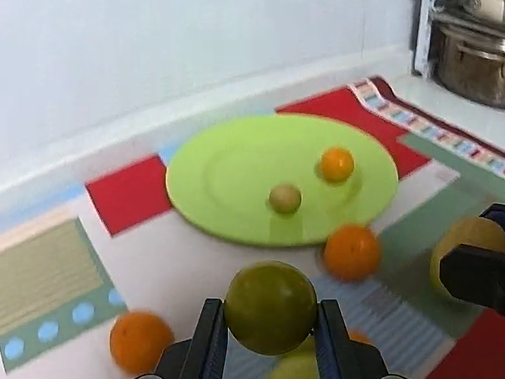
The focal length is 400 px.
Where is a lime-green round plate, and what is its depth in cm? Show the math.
Position in the image: (222, 177)
Opposite edges: (166, 180), (397, 180)
Span in the image = 397 - 166 = 231 px
Actual span ≈ 21.4 cm
Depth = focal length · actual span / span in the image = 400 · 21.4 / 231 = 37.1 cm
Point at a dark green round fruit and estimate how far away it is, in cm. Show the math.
Position in the image: (269, 302)
Opposite edges: (270, 261), (270, 355)
Span in the image = 355 - 261 = 94 px
Actual span ≈ 2.7 cm
Depth = focal length · actual span / span in the image = 400 · 2.7 / 94 = 11.5 cm
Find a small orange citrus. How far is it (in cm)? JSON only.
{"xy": [139, 335], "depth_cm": 21.2}
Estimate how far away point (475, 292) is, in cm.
10.9
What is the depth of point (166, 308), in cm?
26.8
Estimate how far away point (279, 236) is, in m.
0.301
